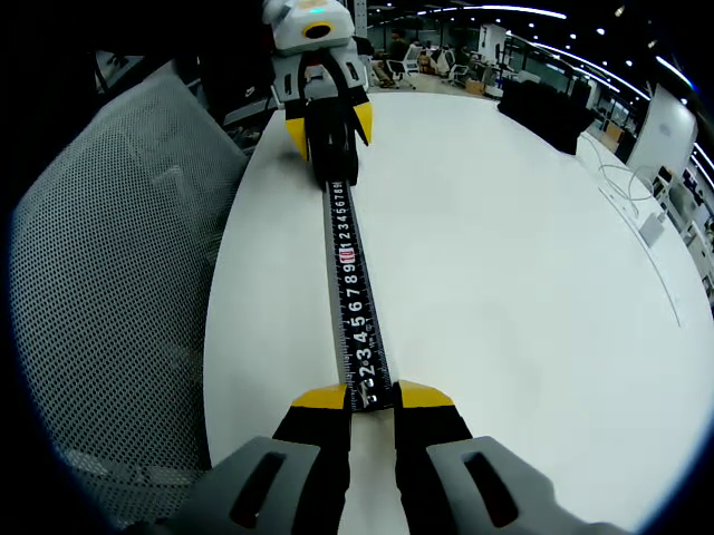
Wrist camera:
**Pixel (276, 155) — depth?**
Approximately 28.6 centimeters.

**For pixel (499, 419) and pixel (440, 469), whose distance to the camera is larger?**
Pixel (499, 419).

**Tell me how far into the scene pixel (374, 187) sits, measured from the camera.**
Approximately 22.6 centimeters.

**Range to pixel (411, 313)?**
Approximately 15.1 centimeters.

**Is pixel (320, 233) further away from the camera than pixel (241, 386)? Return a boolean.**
True

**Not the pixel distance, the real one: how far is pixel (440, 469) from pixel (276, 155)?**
Approximately 35.7 centimeters.

